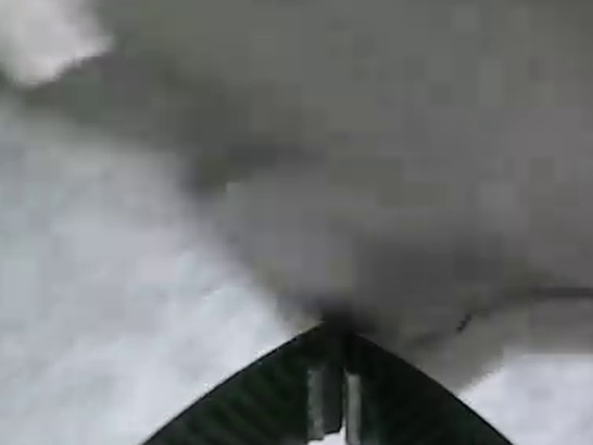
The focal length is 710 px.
Q1. Tell me how far into the scene the surface at [326, 112] sits, measured from the camera.
A1. approximately 0.122 meters

Q2. How far from the camera would you say the surface at [375, 419] is?
A2. approximately 0.109 meters

Q3. Find out if the surface at [523, 408] is farther than 0.088 meters from the camera
Yes or no?
A3. yes

Q4. So how far is the surface at [466, 35] from the surface at [238, 68]?
A4. approximately 0.038 meters

Q5. I'd like to know the distance between the surface at [326, 112] and the surface at [375, 419].
A5. approximately 0.052 meters

